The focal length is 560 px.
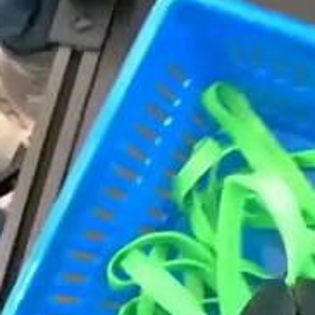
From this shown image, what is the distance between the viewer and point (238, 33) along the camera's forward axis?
16.3 centimetres

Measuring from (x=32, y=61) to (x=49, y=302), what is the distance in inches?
23.60

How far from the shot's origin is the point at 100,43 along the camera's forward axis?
23.8 cm

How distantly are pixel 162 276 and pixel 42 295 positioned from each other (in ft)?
0.12

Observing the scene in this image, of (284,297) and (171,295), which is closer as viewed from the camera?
(284,297)

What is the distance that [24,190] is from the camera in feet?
0.77

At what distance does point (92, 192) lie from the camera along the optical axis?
16.7 centimetres

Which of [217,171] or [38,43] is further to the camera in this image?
[38,43]

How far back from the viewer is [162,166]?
0.19 meters

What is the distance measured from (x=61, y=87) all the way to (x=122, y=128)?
3.21 inches

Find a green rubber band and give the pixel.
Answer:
(284, 212)

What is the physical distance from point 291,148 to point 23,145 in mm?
834

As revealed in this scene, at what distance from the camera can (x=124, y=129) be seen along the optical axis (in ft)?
0.55

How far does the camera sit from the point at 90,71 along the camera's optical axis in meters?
0.24

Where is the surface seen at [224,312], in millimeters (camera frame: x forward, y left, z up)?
(171, -21, -49)

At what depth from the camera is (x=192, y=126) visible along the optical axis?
19.3cm

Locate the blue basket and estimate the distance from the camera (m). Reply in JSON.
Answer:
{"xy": [100, 195], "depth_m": 0.170}

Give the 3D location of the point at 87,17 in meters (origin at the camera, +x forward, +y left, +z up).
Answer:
(0.240, 0.028, 0.056)

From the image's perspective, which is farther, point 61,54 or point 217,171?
point 61,54
